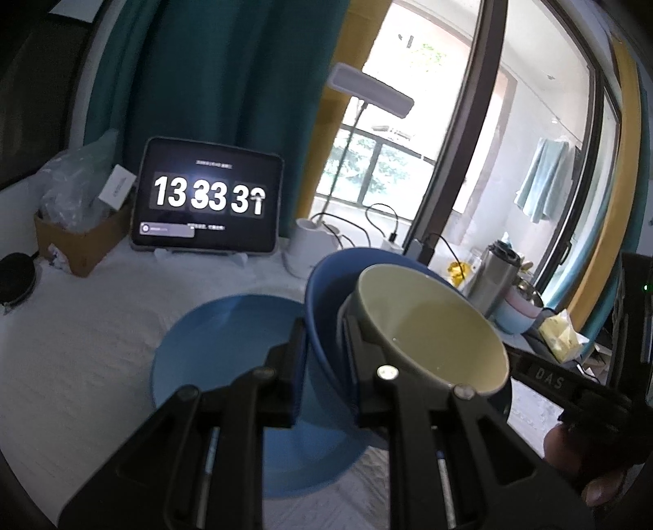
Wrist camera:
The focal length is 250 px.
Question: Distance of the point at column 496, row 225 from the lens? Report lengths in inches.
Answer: Depth: 85.9 in.

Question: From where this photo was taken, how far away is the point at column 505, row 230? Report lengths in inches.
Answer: It's roughly 86.6 in from the lens.

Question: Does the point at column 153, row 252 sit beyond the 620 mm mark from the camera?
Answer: No.

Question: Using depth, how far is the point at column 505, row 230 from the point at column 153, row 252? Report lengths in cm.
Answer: roughly 294.1 cm

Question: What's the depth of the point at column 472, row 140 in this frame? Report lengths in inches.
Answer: I'd estimate 20.5 in.

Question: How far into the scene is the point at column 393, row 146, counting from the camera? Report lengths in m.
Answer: I'd say 1.922 m.

